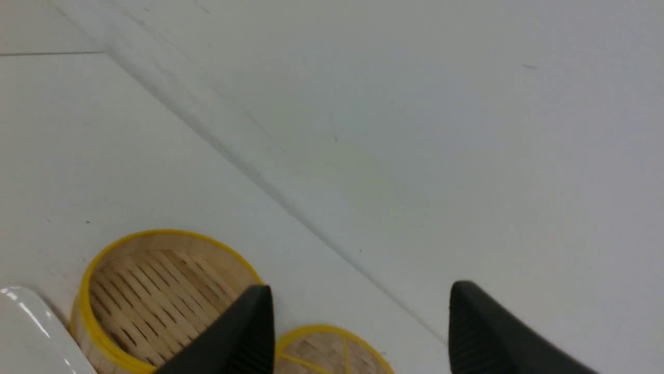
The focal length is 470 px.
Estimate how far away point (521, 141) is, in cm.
66.5
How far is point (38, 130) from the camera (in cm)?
77.4
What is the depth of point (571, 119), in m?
0.62
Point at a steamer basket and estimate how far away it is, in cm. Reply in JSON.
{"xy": [164, 279], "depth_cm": 62.5}
